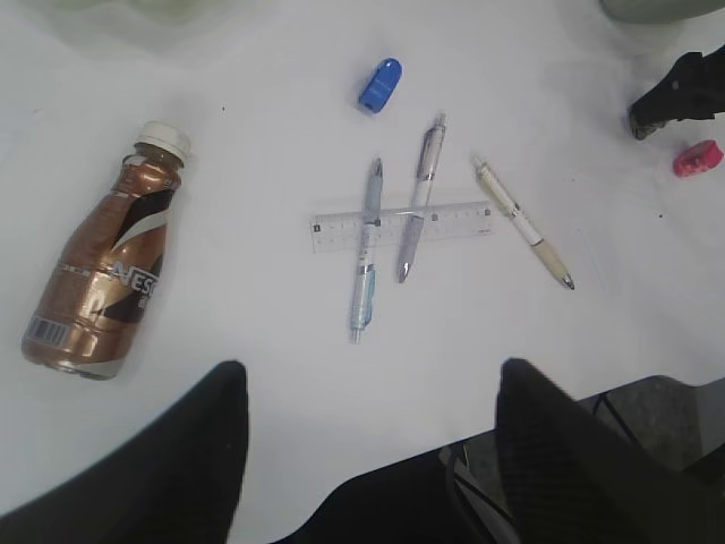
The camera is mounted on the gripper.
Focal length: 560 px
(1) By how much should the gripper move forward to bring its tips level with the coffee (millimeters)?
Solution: 201
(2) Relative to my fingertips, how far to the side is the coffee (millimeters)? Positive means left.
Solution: 153
